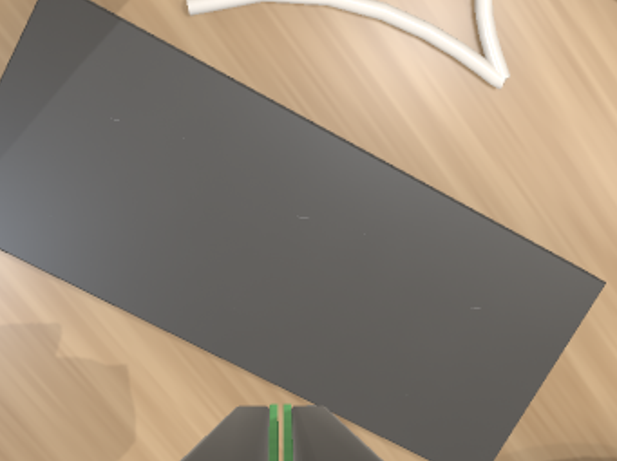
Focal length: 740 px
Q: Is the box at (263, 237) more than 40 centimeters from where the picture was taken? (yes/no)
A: No.
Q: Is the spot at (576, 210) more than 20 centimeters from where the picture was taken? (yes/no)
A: Yes.
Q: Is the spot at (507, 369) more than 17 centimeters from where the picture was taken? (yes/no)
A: Yes.
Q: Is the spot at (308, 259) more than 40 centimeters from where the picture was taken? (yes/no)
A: No.
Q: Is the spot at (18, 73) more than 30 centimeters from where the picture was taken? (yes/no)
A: No.
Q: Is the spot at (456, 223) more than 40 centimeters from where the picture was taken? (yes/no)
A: No.
